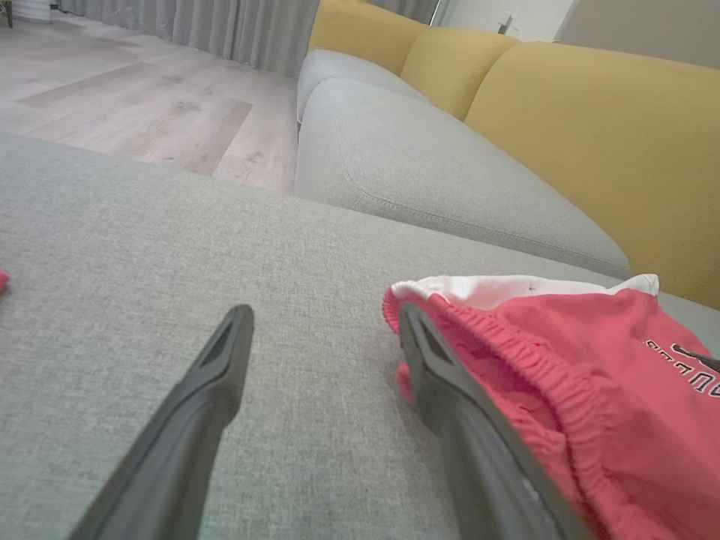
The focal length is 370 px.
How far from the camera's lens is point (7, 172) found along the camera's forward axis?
0.21 metres

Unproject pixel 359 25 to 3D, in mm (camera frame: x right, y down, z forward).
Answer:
(-5, -1561, 2385)

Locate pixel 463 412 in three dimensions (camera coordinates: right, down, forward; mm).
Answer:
(20, 28, 73)

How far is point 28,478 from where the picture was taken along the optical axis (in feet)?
0.30

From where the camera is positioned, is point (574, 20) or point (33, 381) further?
point (574, 20)

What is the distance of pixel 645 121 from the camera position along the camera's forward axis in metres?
0.78

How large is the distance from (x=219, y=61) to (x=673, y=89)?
303.5 centimetres

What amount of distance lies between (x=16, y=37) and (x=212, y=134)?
4.686 ft

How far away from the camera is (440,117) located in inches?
47.06

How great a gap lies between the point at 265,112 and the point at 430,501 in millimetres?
2148

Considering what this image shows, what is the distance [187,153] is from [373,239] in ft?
3.87

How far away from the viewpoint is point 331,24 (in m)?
2.40

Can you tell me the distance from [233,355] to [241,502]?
6.3 centimetres

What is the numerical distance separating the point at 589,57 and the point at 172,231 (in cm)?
120.3

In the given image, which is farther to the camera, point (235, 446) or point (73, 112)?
point (73, 112)

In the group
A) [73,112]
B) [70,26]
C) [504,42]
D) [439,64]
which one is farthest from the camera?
[70,26]

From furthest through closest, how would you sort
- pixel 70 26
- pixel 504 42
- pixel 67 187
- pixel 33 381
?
pixel 70 26 → pixel 504 42 → pixel 67 187 → pixel 33 381

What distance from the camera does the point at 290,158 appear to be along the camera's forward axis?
1.50 meters

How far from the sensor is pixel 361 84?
128.8cm

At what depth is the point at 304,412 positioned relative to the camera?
0.466 ft

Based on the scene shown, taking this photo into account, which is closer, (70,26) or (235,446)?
(235,446)

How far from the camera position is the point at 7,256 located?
15.5 centimetres

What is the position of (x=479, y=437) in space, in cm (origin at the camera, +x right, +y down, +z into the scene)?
(2.2, 3.1, 6.8)
